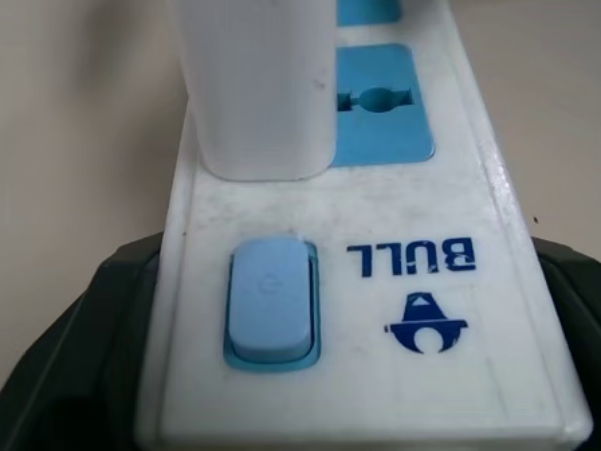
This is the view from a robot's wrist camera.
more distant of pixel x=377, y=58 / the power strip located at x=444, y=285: Pixel x=377, y=58.
